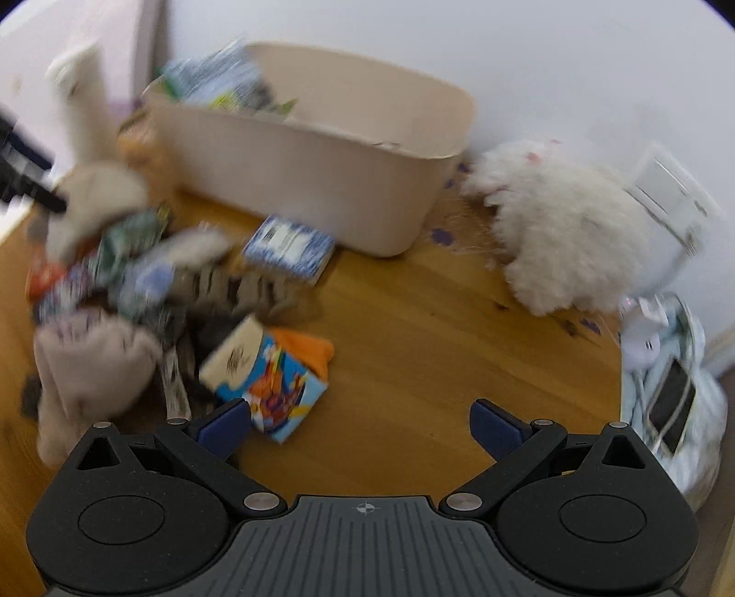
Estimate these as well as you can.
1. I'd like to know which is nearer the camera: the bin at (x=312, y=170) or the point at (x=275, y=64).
Looks like the bin at (x=312, y=170).
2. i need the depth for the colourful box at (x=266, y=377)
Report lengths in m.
It's roughly 0.182 metres from the lens.
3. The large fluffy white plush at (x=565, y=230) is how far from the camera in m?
The depth is 0.230 metres.
